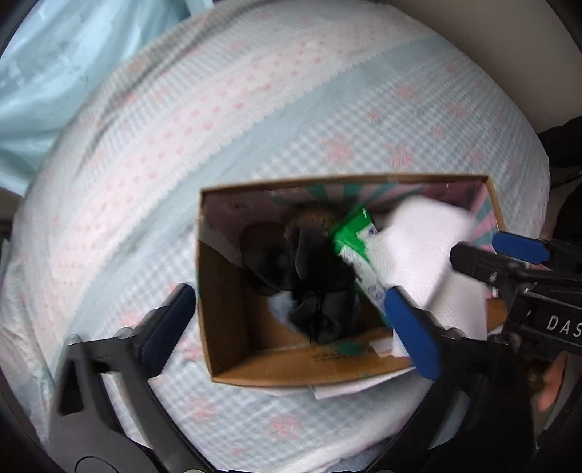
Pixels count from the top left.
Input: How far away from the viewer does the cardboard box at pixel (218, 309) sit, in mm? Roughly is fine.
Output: Approximately 186 millimetres
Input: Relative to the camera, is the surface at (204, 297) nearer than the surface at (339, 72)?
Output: Yes
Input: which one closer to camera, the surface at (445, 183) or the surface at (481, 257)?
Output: The surface at (481, 257)
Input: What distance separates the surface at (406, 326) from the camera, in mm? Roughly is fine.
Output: Approximately 88 millimetres
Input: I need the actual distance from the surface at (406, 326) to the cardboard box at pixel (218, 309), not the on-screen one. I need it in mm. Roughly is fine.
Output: Approximately 158 millimetres
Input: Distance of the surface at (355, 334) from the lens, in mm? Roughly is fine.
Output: Approximately 220 millimetres
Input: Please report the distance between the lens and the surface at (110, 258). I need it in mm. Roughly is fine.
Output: Approximately 277 millimetres
